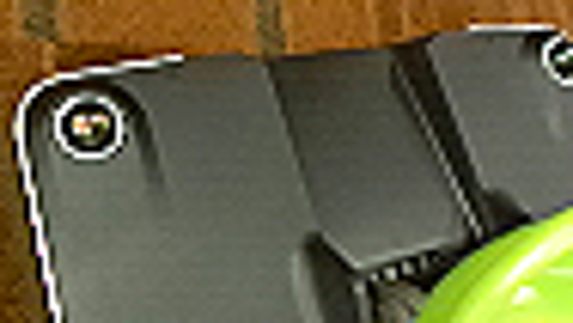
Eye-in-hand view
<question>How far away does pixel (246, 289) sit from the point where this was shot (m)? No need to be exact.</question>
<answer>Pixel (246, 289) sits about 0.45 m away.</answer>
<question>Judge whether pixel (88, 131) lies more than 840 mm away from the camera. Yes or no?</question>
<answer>no</answer>
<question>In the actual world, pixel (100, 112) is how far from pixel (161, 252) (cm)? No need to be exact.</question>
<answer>Somewhere around 12 cm.</answer>
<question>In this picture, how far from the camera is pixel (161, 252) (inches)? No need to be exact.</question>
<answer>17 in.</answer>
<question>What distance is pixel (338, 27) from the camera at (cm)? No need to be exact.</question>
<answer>I'd say 92 cm.</answer>
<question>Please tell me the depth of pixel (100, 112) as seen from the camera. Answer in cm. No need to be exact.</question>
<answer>Somewhere near 45 cm.</answer>
